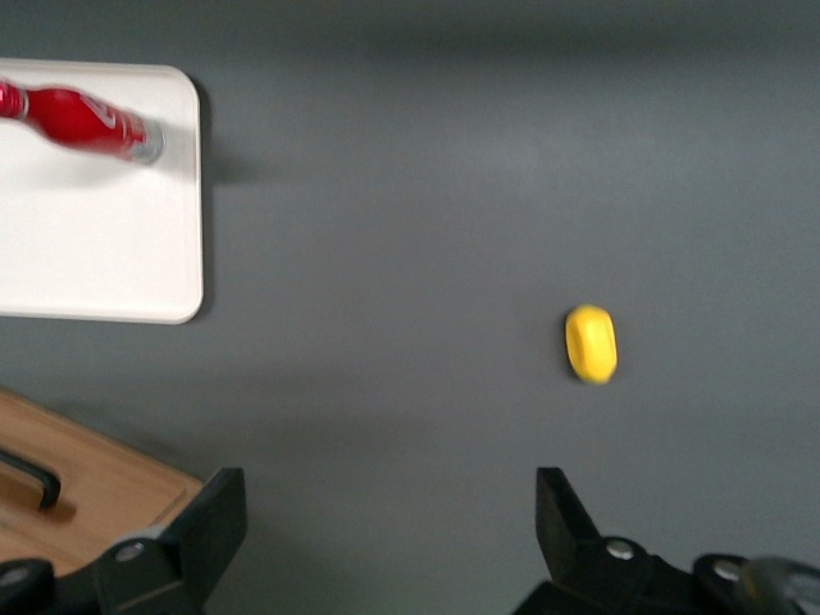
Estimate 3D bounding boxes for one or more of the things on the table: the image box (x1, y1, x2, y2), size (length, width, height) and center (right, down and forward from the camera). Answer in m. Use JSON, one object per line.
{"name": "yellow object", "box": [565, 305, 618, 384], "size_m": [0.084, 0.048, 0.038], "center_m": [0.191, 0.038, 0.527]}

